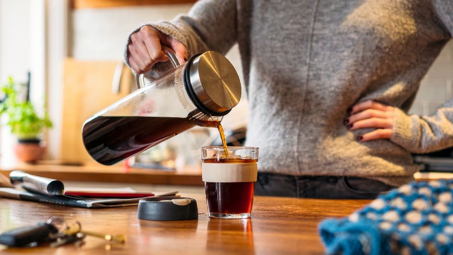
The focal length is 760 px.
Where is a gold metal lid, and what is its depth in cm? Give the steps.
Position in the image: (215, 81)
Endpoints: (201, 54), (229, 109)
Apparent size = sqrt((229 - 201)^2 + (109 - 54)^2) = 62 px
Real size ≈ 9.4 cm
Distance = focal length * real size / apparent size = 760 * 9.4 / 62 = 115.2 cm
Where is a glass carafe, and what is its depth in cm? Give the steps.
Position in the image: (163, 108)
Endpoints: (86, 148), (235, 71)
Apparent size = sqrt((235 - 86)^2 + (148 - 71)^2) = 168 px
Real size ≈ 26.7 cm
Distance = focal length * real size / apparent size = 760 * 26.7 / 168 = 120.8 cm
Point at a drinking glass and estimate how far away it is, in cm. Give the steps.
Position in the image: (229, 180)
Endpoints: (229, 147), (229, 218)
Apparent size = 218 - 147 = 71 px
Real size ≈ 10.9 cm
Distance = focal length * real size / apparent size = 760 * 10.9 / 71 = 116.7 cm
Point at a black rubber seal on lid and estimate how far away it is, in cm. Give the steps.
Position in the image: (193, 92)
Endpoints: (185, 65), (210, 115)
Apparent size = sqrt((210 - 185)^2 + (115 - 65)^2) = 56 px
Real size ≈ 8.5 cm
Distance = focal length * real size / apparent size = 760 * 8.5 / 56 = 115.4 cm
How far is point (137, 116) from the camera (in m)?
1.228
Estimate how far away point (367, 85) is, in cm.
156.4
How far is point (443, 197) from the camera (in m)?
0.910
